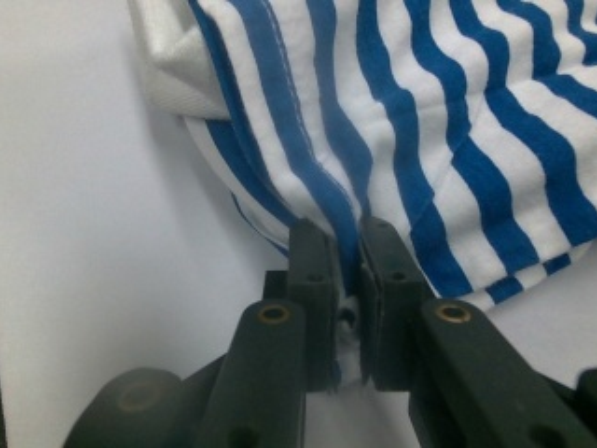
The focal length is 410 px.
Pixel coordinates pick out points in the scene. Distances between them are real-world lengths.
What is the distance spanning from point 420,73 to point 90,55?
124 millimetres

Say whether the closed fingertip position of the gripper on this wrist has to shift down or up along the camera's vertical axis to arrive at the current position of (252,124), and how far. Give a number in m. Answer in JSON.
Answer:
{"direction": "up", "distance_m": 0.028}

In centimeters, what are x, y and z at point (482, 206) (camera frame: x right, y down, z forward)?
(4.5, -0.4, 9.8)

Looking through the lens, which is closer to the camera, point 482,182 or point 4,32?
point 482,182

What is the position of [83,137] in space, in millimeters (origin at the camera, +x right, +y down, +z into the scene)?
(-74, -30, 138)

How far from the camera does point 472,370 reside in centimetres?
5.5

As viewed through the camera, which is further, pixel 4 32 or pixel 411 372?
pixel 4 32

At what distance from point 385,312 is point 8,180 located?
12.8cm

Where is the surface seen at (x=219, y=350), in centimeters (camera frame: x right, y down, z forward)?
(-2.1, 3.3, 10.6)

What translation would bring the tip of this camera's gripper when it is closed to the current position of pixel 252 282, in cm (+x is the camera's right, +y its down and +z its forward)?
(-2.2, 1.0, 0.2)

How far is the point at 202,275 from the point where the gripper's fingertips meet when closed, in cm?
3.8

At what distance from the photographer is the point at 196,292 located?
0.371ft

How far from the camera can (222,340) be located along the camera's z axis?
0.351 ft

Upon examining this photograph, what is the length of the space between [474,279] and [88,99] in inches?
5.51

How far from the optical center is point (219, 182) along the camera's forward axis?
12.9cm

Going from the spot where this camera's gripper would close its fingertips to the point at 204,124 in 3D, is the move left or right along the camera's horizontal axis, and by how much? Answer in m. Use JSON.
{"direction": "left", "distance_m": 0.033}

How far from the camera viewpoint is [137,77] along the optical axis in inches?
5.90

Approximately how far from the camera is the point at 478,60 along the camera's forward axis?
120 mm

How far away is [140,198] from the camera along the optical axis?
0.416 ft

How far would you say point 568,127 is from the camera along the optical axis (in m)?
0.102

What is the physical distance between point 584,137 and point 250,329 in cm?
9.5

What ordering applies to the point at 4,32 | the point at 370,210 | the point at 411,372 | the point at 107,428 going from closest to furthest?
the point at 107,428 → the point at 411,372 → the point at 370,210 → the point at 4,32

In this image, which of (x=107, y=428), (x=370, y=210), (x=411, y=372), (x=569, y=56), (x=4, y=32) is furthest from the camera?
(x=4, y=32)

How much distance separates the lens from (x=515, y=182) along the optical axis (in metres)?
0.099

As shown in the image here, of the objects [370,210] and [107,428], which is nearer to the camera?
[107,428]

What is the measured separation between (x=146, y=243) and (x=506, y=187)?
0.326ft

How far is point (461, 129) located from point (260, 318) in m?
0.079
